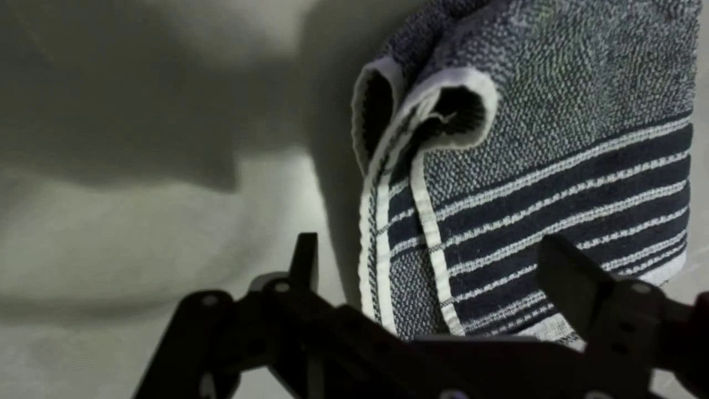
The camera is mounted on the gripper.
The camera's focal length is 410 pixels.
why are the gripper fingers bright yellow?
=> they aren't yellow, the gripper fingers are black.
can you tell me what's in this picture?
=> a folded dark and white towel with stripes near one end lies on a pale surface, with black gripper fingers in front of it.
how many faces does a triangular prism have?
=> five faces
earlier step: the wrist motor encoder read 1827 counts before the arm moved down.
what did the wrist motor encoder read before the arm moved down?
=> it read 1827 counts.
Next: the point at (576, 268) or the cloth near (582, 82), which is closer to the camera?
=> point at (576, 268)
